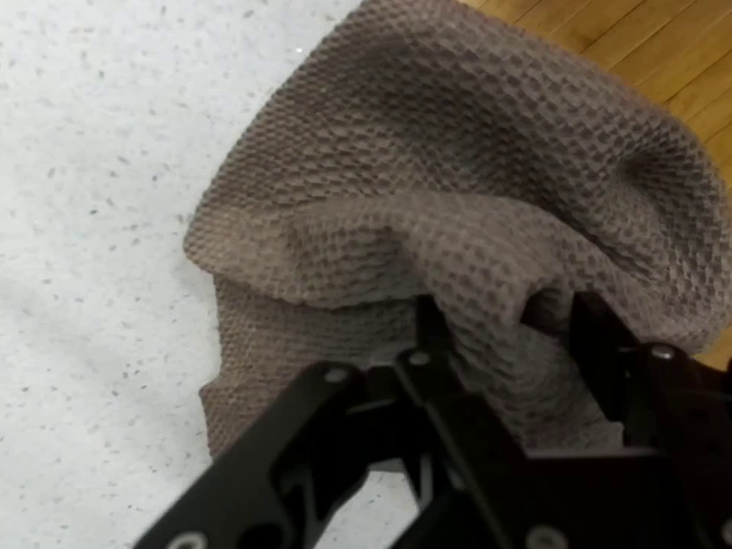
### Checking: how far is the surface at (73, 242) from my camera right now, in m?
Approximately 0.207 m.

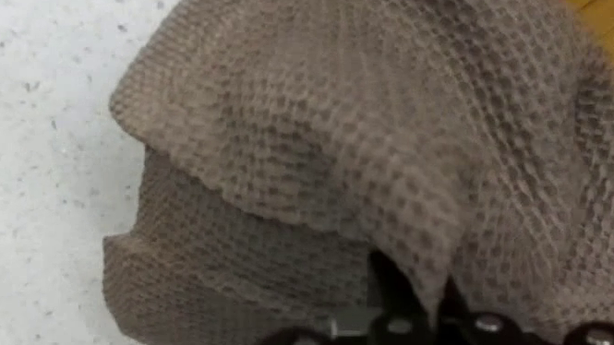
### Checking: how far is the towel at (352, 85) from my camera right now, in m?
Approximately 0.160 m.

